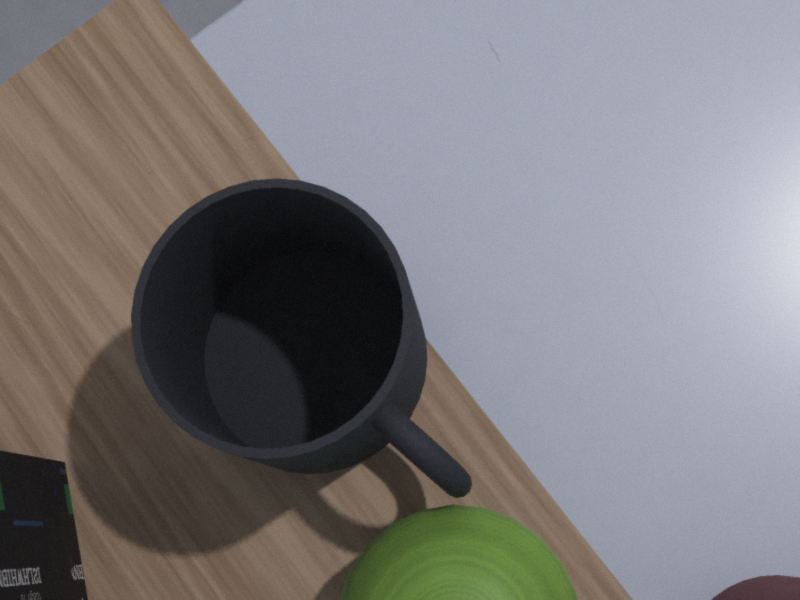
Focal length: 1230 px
* **real distance the mug at (286, 332) to the spot at pixel (25, 369) (inches):** 4.2
* **the spot at pixel (739, 165) depth estimate (inches):** 19.1
* **true distance the spot at pixel (251, 127) to the spot at pixel (739, 165) (inches):** 7.7
* **the mug at (286, 332) observed depth (inches):** 18.9
